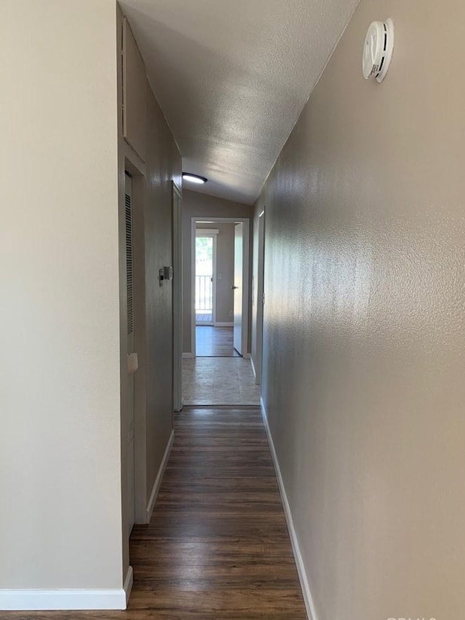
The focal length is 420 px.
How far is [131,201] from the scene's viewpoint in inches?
80.6

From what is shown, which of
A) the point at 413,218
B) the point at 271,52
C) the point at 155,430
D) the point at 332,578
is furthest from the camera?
the point at 155,430

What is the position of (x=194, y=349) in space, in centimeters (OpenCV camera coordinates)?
(-58, 60, 644)

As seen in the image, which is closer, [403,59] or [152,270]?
[403,59]

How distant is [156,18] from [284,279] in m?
1.60

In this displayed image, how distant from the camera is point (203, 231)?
9114 mm

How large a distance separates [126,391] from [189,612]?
0.95m

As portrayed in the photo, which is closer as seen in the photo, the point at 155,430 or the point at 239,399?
the point at 155,430

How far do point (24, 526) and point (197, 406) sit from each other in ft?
8.41

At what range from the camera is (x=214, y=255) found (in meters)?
9.11

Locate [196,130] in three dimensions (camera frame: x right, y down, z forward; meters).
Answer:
(-0.25, -1.23, 2.91)

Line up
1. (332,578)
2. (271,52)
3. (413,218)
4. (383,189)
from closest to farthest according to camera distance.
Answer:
(413,218)
(383,189)
(332,578)
(271,52)

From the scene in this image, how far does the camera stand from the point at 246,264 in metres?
6.08

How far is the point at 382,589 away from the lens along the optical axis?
37.4 inches

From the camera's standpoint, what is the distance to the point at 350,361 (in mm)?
1236

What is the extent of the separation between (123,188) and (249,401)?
10.3 ft

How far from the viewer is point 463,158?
0.66 metres

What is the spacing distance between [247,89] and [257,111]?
0.28 m

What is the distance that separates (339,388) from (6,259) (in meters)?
1.32

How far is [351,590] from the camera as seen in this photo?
1.17m

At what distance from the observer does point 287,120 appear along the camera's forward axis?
2.37 meters

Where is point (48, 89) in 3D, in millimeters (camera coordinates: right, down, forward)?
(-673, -805, 1559)

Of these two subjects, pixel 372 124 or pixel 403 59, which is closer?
pixel 403 59
